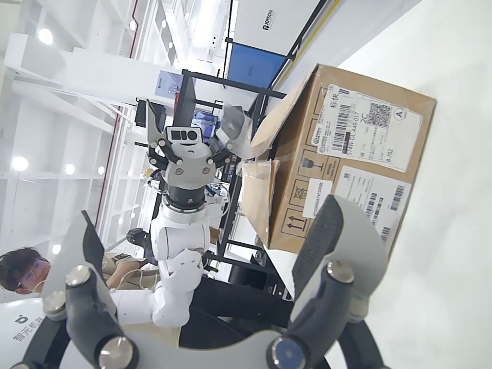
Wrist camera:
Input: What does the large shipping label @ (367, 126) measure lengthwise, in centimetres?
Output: about 13.3 cm
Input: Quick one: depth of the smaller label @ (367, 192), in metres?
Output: about 0.298 m
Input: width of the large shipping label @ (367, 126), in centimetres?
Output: about 8.2 cm
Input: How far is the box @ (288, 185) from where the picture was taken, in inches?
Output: about 11.9 in
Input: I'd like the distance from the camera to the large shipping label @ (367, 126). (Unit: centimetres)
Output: about 29.1 cm
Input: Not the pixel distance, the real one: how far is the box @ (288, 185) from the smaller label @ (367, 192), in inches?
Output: about 4.1 in
